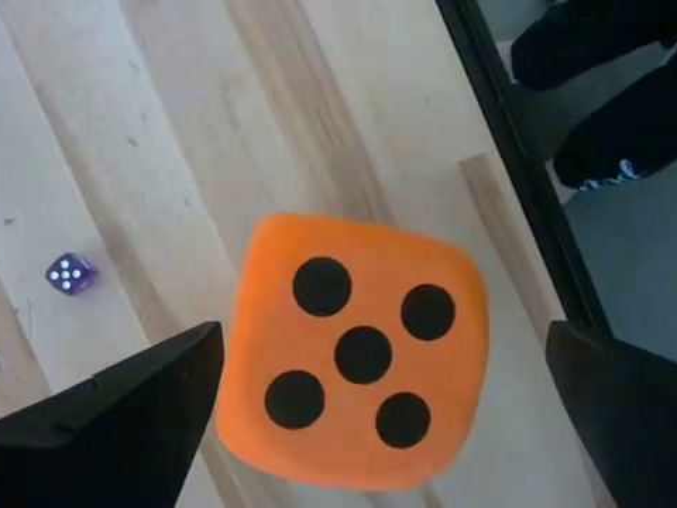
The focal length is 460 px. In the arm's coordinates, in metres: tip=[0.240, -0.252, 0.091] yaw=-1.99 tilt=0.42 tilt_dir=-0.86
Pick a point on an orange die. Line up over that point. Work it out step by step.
Orange die: pixel (357, 354)
Spot straight below the gripper: (367, 326)
Error right in the picture ≈ -0.003 m
Error up in the picture ≈ -0.008 m
Picture right, in the arm's axes = (cos(yaw), sin(yaw)) = (cos(-1.99), sin(-1.99)) = (-0.407, -0.913)
Picture up, in the arm's axes = (-sin(yaw), cos(yaw)) = (0.913, -0.407)
Move = error right × picture right + error up × picture up = -0.003 × (-0.407, -0.913) + (-0.008) × (0.913, -0.407) = (-0.006, 0.006) m
Target = tip + move = (0.240, -0.252) + (-0.006, 0.006) = (0.234, -0.246) m
Length of the move = √((-0.006)² + 0.006²) = 0.008 m
Lined up before moving (within 0.02 m)? 0.008 < 0.02, so yes
